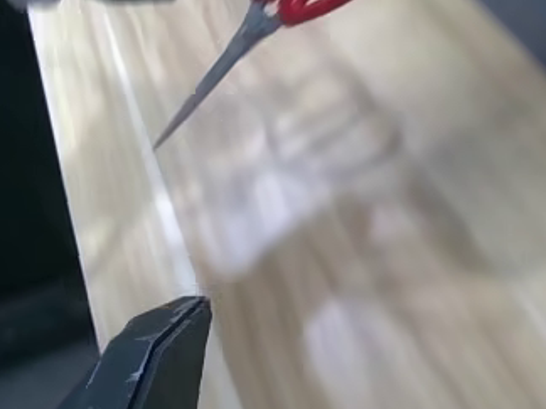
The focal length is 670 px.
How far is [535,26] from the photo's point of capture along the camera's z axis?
0.398 metres

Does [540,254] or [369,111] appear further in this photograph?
[369,111]

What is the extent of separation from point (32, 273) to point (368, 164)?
2.735 feet

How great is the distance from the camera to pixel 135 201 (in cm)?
38.5

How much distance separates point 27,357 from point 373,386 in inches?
33.41

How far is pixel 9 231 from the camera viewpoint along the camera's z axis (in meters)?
1.008

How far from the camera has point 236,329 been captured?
31.5 centimetres

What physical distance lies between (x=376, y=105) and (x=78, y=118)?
188mm

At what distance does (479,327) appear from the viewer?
0.295 m

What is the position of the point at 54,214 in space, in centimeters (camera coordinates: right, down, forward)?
(-31.4, 1.7, 101.5)

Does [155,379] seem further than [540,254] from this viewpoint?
No

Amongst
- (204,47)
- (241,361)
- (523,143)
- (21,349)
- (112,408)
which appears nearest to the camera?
(112,408)

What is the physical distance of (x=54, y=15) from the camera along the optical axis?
1.746ft

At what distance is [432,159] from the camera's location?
374 mm

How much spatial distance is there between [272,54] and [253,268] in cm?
18.2

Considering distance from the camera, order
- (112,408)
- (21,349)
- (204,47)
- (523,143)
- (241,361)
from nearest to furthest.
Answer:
(112,408)
(241,361)
(523,143)
(204,47)
(21,349)

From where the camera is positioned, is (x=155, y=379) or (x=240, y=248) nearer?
(x=155, y=379)

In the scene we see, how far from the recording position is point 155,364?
0.098m

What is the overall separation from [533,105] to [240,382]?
0.790 ft

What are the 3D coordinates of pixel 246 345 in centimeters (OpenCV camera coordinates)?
(-1.2, 6.6, 30.8)

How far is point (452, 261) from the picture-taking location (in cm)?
32.4

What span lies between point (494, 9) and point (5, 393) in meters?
0.884

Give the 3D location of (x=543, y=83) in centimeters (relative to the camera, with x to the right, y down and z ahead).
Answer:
(16.6, -7.5, 40.3)
